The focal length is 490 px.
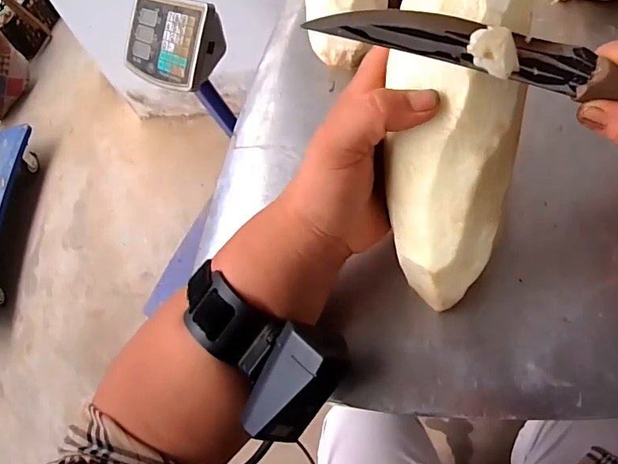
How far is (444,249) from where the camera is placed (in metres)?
0.240

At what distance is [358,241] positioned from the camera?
0.868 ft

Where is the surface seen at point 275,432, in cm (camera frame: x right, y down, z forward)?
(-2.3, 10.4, 24.3)

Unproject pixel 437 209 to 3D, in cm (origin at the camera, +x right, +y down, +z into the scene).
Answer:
(6.2, -1.1, 23.2)

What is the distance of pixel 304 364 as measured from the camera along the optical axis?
0.744ft

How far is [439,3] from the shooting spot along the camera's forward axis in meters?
0.205

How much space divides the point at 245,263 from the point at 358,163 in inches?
3.18

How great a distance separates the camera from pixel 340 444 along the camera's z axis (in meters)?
0.589

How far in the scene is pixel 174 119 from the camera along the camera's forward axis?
163.0 cm

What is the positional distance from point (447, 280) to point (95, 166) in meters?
1.678

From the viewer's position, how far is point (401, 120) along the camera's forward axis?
0.207 m

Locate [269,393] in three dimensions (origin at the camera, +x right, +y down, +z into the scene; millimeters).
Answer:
(-23, 80, 237)

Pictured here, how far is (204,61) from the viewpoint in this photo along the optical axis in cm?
75.4

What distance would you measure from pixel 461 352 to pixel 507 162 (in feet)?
0.380

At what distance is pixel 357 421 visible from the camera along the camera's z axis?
0.608 meters
